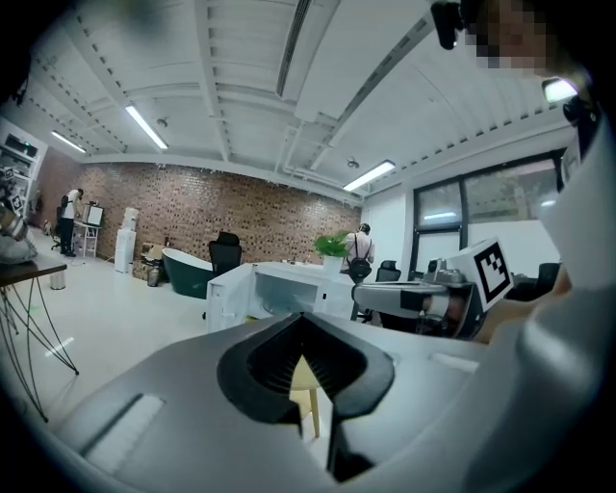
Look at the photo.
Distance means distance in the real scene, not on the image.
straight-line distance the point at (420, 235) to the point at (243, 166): 3.78m
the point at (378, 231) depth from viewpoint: 2.95m
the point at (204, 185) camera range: 2.51m
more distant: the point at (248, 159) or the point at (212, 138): the point at (248, 159)
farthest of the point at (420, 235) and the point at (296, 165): the point at (296, 165)
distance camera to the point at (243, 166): 2.73m
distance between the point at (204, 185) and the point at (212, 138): 0.95m
